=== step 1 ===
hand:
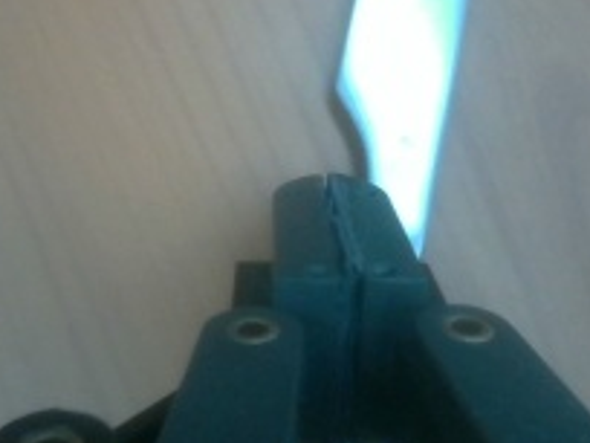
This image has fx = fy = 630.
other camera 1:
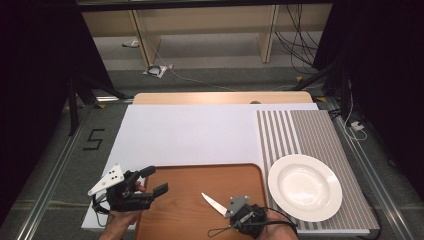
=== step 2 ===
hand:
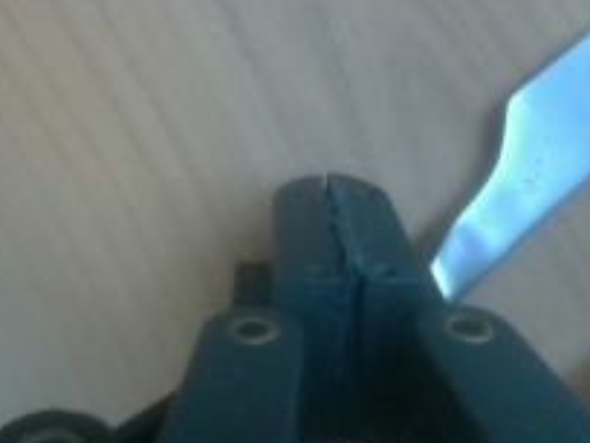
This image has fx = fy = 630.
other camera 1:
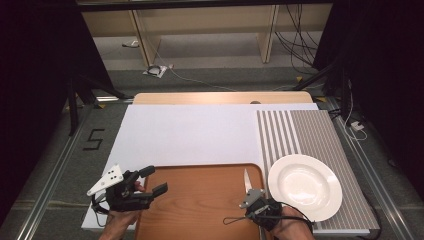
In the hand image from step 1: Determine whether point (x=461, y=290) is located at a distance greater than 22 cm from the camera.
No.

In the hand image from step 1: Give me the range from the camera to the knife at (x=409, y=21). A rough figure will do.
~12 cm.

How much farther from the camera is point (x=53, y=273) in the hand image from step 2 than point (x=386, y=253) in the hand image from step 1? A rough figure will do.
3 cm.

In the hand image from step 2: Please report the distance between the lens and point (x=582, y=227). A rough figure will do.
~13 cm.

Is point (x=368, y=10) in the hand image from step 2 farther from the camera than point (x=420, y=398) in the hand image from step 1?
Yes.

